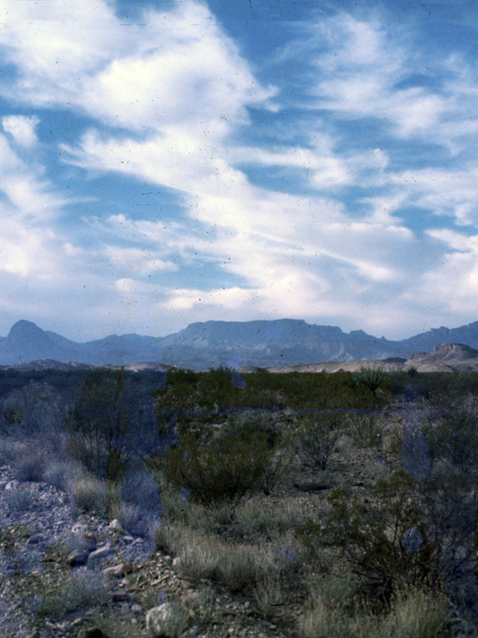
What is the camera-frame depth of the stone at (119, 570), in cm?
609.4
